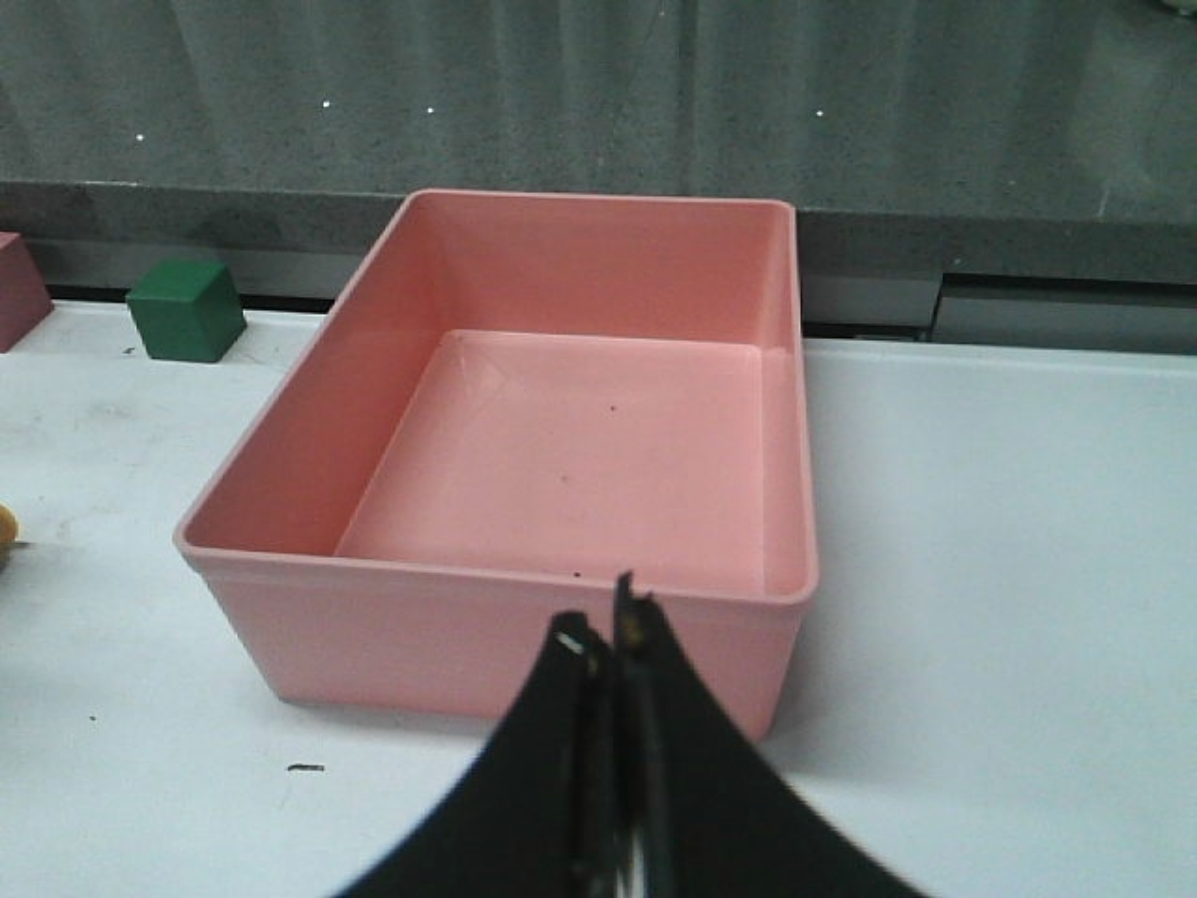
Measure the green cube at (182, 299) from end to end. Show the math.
True span ≈ 7.2 cm
Opposite edges: (168, 262), (206, 361)
Span in the image = √((206 - 168)² + (361 - 262)²) = 106 px
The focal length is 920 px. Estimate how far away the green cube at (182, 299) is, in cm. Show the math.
Distance = focal length · true span / span in the image = 920 · 7.2 / 106 = 62.5 cm
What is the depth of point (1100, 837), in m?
0.354
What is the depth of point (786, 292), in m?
0.502
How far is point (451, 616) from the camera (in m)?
0.348
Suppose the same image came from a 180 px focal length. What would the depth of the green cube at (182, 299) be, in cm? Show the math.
Distance = focal length · true span / span in the image = 180 · 7.2 / 106 = 12.2 cm
